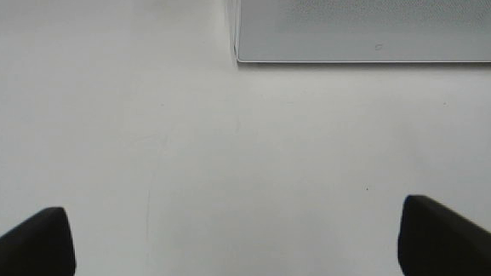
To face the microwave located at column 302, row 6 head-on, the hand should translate 8 centimeters right and 4 centimeters up.
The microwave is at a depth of 47 centimeters.
